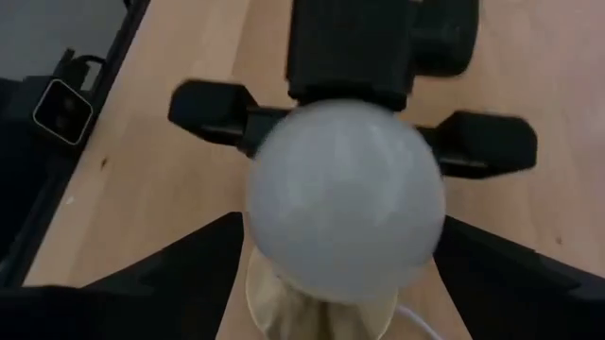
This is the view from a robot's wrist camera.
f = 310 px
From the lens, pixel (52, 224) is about 242 millimeters away.
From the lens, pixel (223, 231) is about 89 millimeters away.
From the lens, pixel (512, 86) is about 280 millimeters away.
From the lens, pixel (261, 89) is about 291 millimeters away.
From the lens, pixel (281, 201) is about 88 millimeters away.
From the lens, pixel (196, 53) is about 314 millimeters away.
